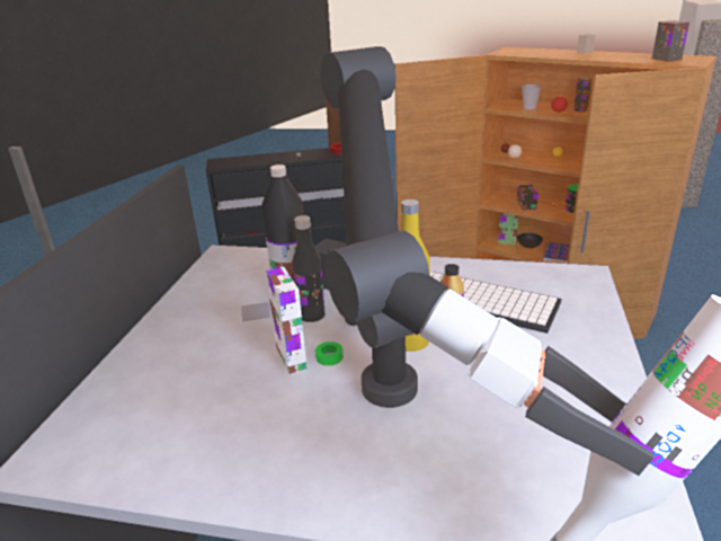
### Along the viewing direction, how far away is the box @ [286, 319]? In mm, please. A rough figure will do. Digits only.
1054

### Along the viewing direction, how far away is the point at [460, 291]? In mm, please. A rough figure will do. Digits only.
1176

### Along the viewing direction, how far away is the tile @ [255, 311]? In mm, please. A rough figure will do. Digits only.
1305

